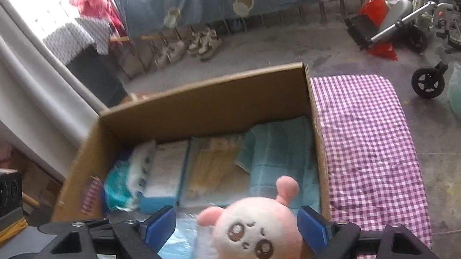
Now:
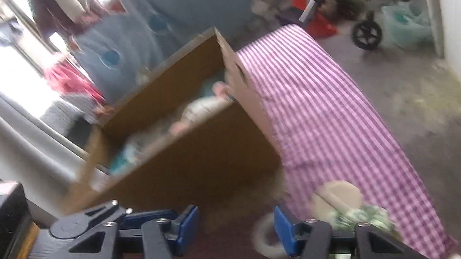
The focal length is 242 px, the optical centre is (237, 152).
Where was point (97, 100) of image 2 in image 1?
[116, 27]
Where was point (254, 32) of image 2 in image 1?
[306, 14]
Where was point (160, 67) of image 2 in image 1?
[193, 14]
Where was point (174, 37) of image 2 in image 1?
out of view
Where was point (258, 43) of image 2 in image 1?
[335, 78]
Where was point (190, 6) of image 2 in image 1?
out of view
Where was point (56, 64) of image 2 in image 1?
out of view
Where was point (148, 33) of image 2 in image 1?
out of view
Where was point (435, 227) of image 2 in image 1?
out of view
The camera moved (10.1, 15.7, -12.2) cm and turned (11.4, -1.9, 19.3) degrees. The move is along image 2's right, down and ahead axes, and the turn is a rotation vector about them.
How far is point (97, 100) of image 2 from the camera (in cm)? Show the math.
Match in image 1: (116, 27)
Lens distortion: too large to triangulate
Depth: about 192.8 cm
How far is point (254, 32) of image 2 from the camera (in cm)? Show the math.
Match in image 1: (306, 14)
Lens distortion: too large to triangulate
Depth: about 164.6 cm
